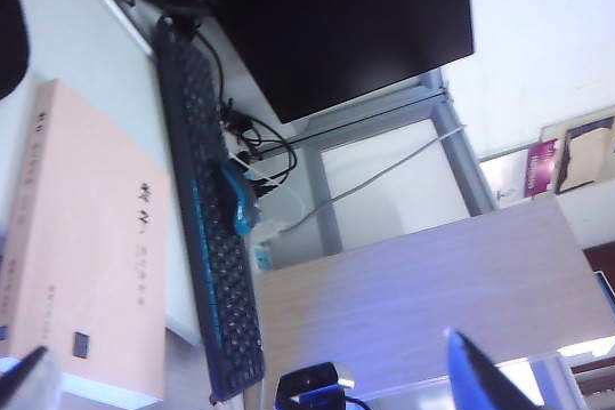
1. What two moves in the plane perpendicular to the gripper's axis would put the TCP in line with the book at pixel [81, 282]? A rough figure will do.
left 141 millimeters, down 173 millimeters
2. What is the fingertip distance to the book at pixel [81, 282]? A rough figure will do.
~297 millimeters
